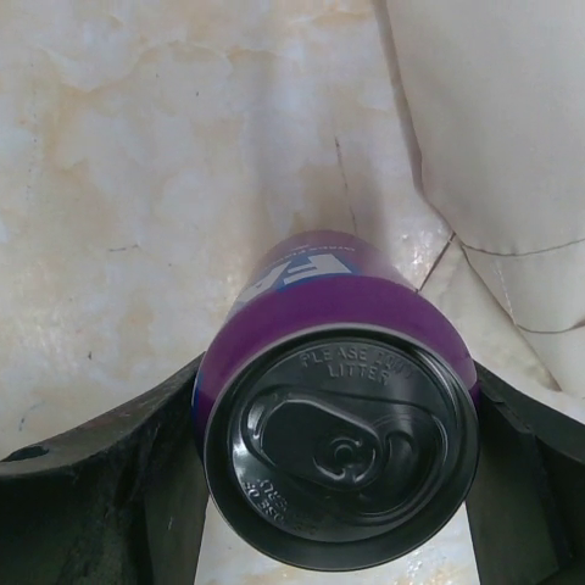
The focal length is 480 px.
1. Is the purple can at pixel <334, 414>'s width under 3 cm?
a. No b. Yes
a.
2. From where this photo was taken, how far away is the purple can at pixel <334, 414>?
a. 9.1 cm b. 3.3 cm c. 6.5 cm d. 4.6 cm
a.
